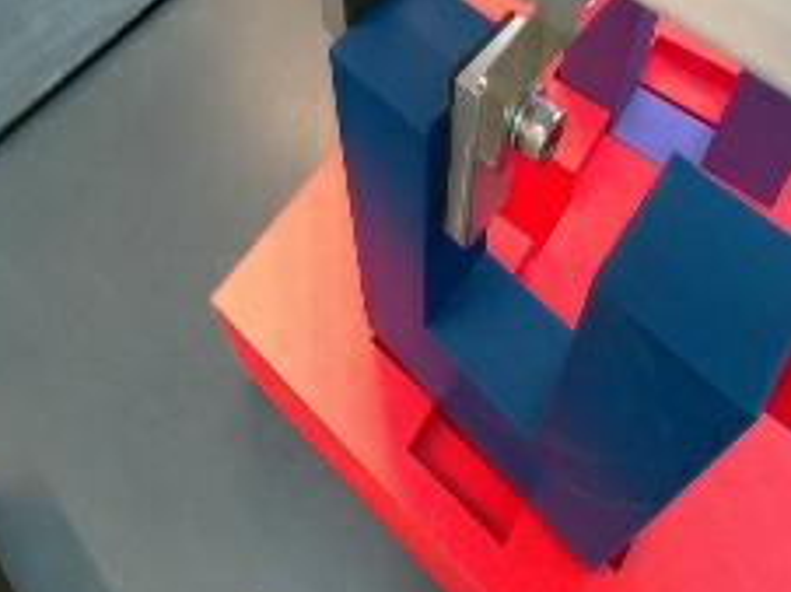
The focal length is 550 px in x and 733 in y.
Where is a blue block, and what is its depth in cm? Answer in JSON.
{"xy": [694, 317], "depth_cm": 10.0}
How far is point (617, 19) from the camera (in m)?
0.23
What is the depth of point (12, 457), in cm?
26.1
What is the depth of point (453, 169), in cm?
13.4
